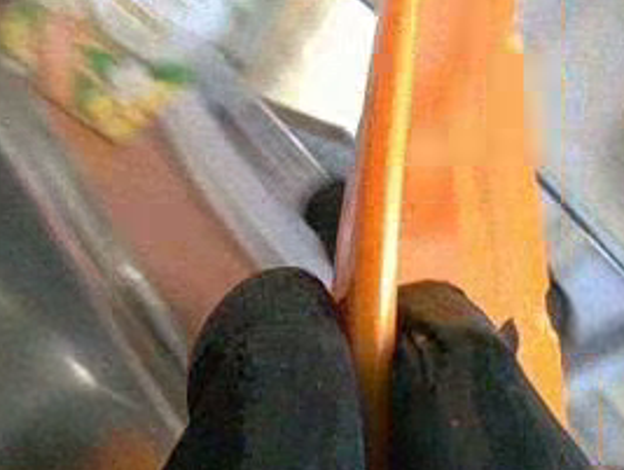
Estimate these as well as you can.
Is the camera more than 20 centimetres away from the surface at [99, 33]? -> Yes.
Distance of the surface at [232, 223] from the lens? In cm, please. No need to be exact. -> Approx. 43 centimetres.
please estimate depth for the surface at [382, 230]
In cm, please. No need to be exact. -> Approx. 9 centimetres.
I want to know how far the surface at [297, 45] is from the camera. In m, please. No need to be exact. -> Approx. 0.53 metres.
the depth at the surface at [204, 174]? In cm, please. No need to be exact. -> Approx. 44 centimetres.
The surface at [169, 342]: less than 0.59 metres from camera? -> Yes.
